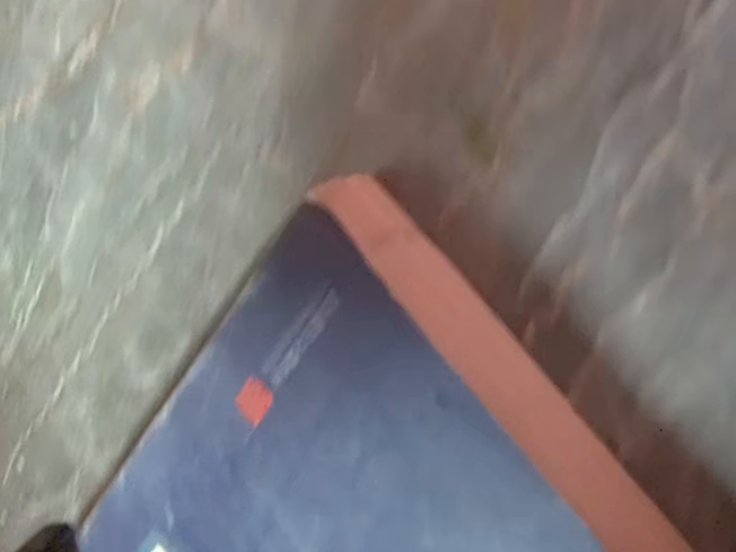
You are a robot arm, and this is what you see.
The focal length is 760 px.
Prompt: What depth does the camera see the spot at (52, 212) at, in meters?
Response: 0.178 m

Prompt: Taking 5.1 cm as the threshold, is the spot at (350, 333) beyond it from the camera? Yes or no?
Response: yes

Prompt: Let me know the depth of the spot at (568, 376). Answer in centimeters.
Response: 11.0 cm

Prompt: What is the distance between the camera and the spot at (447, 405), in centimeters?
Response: 10.5 cm

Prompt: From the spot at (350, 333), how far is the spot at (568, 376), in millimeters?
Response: 31 mm

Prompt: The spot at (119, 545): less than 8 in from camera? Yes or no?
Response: yes

